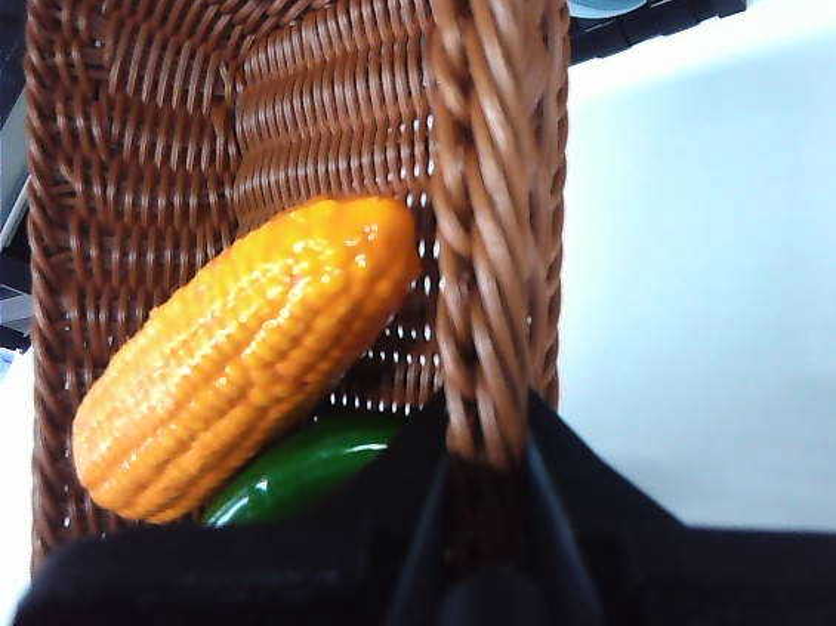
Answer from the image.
Input: Confirm or deny: the orange corn located at (244, 358) is wider than 20 mm. Answer in JSON.
Output: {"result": true}
Input: Okay, and how long is the orange corn located at (244, 358) (millimetres)? Answer in JSON.
Output: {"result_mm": 113}
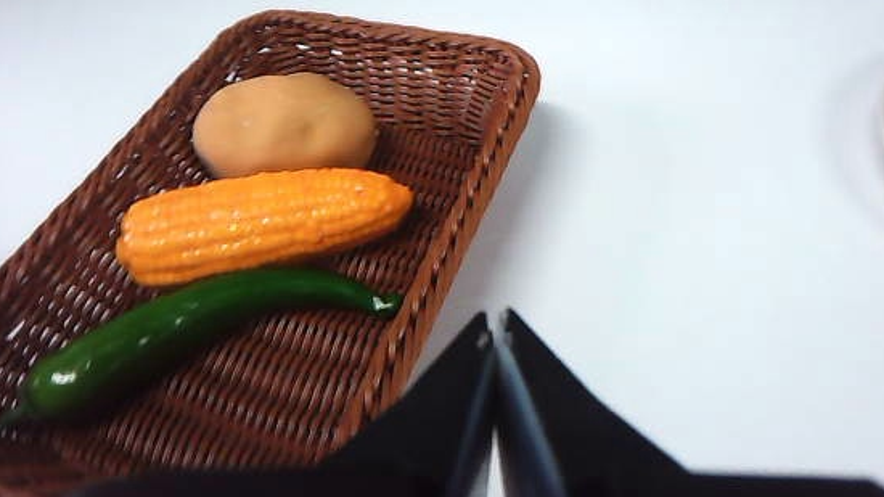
Input: Confirm or deny: the tan potato located at (283, 123) is wider than 110 mm. Answer in JSON.
Output: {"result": false}
Input: Okay, and how long is the tan potato located at (283, 123) (millimetres)? Answer in JSON.
Output: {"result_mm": 90}
